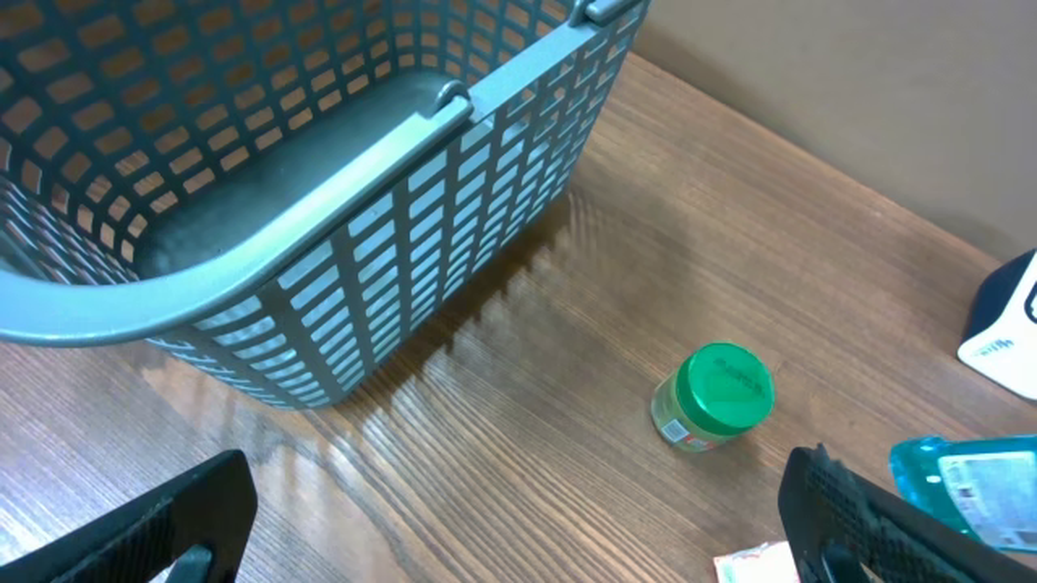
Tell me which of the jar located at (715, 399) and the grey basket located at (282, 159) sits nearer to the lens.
The jar.
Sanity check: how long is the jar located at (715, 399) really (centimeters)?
9.5 cm.
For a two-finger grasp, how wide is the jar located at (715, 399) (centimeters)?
6.0 cm.
